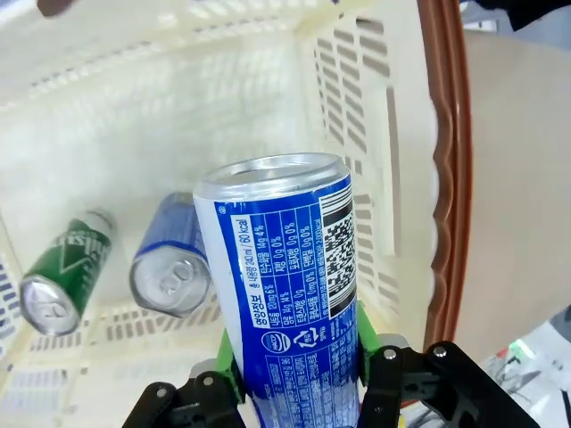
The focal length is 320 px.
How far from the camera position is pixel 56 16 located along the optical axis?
3.22 inches

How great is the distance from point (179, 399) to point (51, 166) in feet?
0.907

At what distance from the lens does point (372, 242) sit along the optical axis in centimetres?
21.9

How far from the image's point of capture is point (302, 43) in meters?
0.250

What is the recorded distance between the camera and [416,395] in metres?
0.098

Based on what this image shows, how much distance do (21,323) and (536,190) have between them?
2.448 feet

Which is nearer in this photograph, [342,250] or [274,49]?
[342,250]

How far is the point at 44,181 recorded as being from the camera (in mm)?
250

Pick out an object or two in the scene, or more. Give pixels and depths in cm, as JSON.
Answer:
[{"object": "green can", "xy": [63, 272], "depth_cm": 17.8}, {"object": "blue can", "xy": [289, 308], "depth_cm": 9.2}]

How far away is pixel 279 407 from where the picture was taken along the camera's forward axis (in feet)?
0.346

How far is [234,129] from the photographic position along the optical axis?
0.279 metres

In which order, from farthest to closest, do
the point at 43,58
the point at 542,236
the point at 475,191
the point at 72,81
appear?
the point at 542,236, the point at 475,191, the point at 72,81, the point at 43,58

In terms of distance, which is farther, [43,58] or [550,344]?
[550,344]

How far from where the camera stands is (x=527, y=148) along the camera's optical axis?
0.393 metres

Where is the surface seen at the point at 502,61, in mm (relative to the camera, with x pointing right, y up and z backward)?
(278, 226, -321)

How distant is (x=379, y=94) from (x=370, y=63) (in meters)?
0.019

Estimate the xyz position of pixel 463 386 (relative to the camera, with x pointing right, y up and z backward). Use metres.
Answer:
(0.052, -0.047, -0.081)

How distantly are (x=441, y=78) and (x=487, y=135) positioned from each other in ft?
1.095
